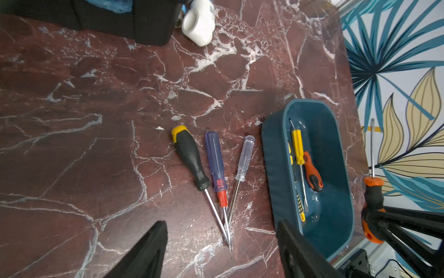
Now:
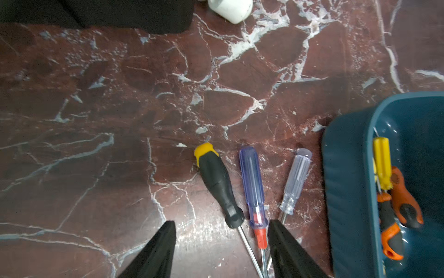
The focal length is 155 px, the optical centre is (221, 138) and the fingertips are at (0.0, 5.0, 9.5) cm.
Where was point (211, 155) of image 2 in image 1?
[185, 133]
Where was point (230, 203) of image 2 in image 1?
[199, 170]
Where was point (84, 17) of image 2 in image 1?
[83, 22]
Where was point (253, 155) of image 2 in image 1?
[215, 136]
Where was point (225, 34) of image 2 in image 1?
[193, 52]
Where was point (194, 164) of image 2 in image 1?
[170, 143]
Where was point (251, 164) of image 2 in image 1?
[214, 143]
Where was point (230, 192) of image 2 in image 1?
[199, 161]
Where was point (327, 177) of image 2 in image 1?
[265, 155]
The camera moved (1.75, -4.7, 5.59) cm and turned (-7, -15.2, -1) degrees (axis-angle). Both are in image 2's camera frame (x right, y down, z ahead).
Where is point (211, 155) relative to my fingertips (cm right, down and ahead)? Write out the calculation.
Same point in image 1: (185, 133)
Lens distortion: small
Corrected for the turn = (185, 133) rotated by (7, 15.2, 1) degrees = (227, 114)
Shift in y = 114 − 155 = -41 px
Pixels from centre = 114 − 138 = -24 px
Depth = (focal length × move down − pixels from centre × move ahead) ÷ shift = (155 × (-4.7) − (-24) × 5.59) ÷ (-41) = (-728.5 − (-134.16)) ÷ (-41) = -594.34 ÷ (-41) = 14.5 cm
Right of the camera = (x − centre x) × depth ÷ focal length = (211 − 221) × 14.5 ÷ 155 = -0.9 cm
Down from the camera = (y − centre y) × depth ÷ focal length = (155 − 138) × 14.5 ÷ 155 = 1.6 cm
From the fingertips = (right, down, depth) − fingertips = (-0.9, 1.6, 14.5) − (0.0, 5.0, 9.5) = (-0.9, -3.4, 5.0) cm
Between the fingers? no
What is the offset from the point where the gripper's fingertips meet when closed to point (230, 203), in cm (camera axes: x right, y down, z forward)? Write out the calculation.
Same point in image 1: (199, 170)
Lens distortion: small
Corrected for the turn = (199, 170) rotated by (7, 15.2, 1) degrees = (240, 150)
Shift in y = 150 − 203 = -53 px
Pixels from centre = 150 − 138 = 12 px
Depth = (focal length × move down − pixels from centre × move ahead) ÷ shift = (155 × (-4.7) − 12 × 5.59) ÷ (-53) = (-728.5 − 67.08) ÷ (-53) = -795.58 ÷ (-53) = 15.0 cm
Right of the camera ≈ 0.8 cm
Down from the camera ≈ 5.9 cm
From the fingertips = (right, down, depth) − fingertips = (0.8, 5.9, 15.0) − (0.0, 5.0, 9.5) = (0.8, 0.9, 5.5) cm
Between the fingers? no
